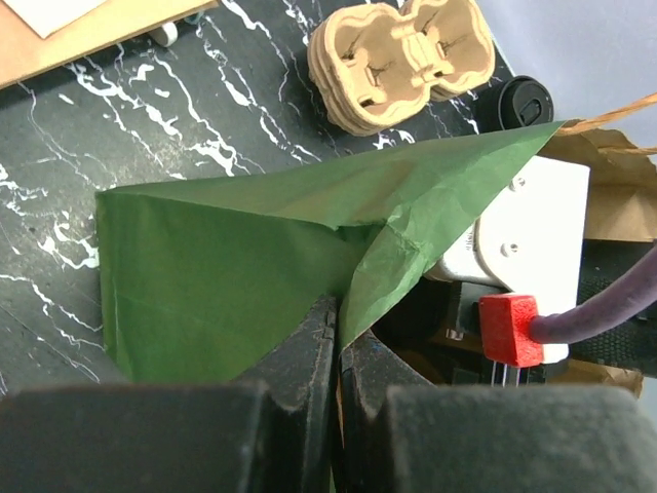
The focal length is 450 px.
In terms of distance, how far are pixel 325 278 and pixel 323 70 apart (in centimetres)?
29.1

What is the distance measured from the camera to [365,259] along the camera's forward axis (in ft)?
0.37

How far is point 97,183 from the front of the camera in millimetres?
339

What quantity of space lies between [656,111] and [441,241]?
64.1 cm

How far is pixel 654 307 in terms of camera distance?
6.40 inches

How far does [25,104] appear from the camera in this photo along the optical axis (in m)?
0.32

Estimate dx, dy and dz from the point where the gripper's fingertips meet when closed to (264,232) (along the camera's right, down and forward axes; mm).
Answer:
(-25, -24, 7)

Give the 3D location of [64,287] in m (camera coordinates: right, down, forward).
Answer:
(-0.191, 0.029, 0.325)

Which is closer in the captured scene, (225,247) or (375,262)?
(375,262)

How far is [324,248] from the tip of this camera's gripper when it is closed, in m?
0.02

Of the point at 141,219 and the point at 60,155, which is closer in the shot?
the point at 141,219

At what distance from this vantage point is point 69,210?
0.33 m

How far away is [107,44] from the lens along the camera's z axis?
0.32m

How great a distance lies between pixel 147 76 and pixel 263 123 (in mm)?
102

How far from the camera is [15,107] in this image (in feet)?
1.04

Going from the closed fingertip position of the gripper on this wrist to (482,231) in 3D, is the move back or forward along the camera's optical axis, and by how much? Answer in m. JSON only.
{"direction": "back", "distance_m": 0.019}

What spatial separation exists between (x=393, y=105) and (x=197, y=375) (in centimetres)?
29.4

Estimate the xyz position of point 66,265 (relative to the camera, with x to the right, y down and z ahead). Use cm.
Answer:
(-19.0, 1.4, 32.6)

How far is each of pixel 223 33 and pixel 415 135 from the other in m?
0.23

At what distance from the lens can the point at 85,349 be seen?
328mm

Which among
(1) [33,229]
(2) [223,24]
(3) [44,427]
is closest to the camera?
(3) [44,427]

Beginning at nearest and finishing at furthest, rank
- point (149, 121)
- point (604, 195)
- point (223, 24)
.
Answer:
point (604, 195), point (149, 121), point (223, 24)

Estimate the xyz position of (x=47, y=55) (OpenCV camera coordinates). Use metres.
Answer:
(-0.184, -0.125, 0.295)

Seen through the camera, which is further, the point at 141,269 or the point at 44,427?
the point at 141,269

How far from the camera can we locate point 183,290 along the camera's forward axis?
209mm

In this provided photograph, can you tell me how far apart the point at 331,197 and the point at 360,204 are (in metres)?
0.01

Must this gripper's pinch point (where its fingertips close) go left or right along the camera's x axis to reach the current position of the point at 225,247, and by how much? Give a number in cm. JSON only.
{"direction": "left", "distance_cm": 4.3}
